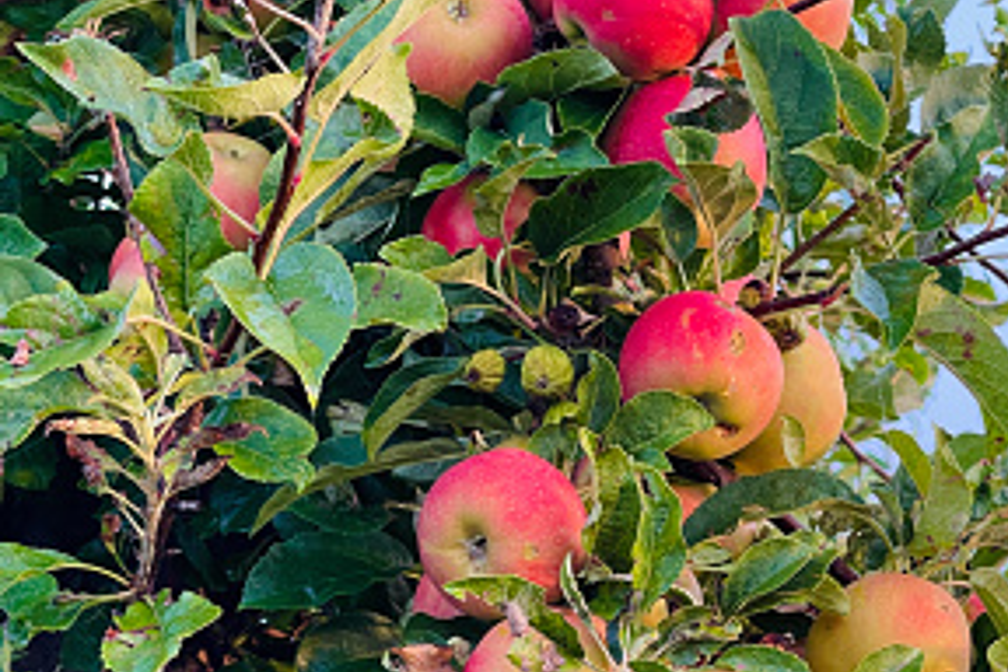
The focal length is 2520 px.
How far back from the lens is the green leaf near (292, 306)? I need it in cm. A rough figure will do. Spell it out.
ninety-two centimetres
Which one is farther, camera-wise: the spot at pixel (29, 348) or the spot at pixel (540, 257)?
the spot at pixel (540, 257)
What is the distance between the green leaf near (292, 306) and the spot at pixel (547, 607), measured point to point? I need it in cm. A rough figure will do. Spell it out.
eighteen centimetres
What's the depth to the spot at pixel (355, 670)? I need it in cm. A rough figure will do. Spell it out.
one hundred twenty-three centimetres
